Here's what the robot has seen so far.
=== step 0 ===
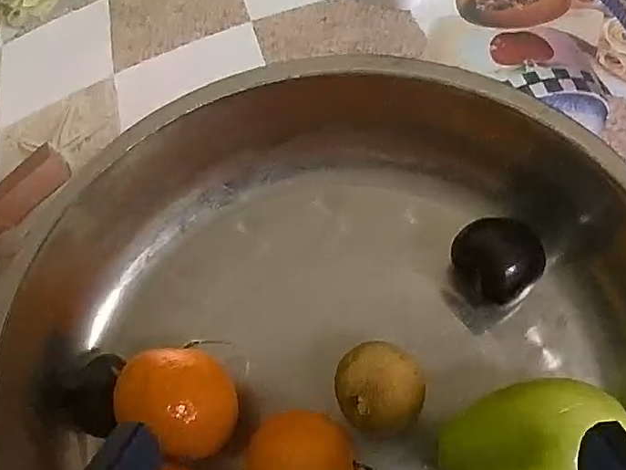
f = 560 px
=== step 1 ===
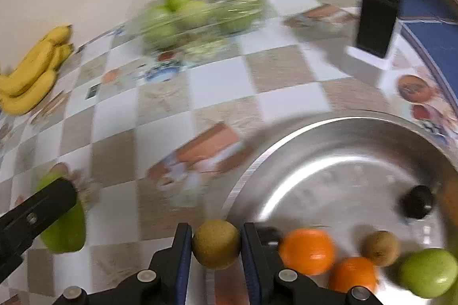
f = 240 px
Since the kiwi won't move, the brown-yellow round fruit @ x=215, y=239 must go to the right in the image to meet it.
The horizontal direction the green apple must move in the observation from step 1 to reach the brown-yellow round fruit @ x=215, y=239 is right.
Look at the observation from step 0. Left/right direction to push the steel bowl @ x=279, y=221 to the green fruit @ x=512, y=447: right.
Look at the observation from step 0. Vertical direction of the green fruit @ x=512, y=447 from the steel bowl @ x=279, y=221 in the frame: down
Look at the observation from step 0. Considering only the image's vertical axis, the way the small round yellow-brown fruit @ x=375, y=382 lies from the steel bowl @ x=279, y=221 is down.
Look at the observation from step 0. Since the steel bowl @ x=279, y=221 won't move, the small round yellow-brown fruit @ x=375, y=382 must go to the left in the image to meet it.
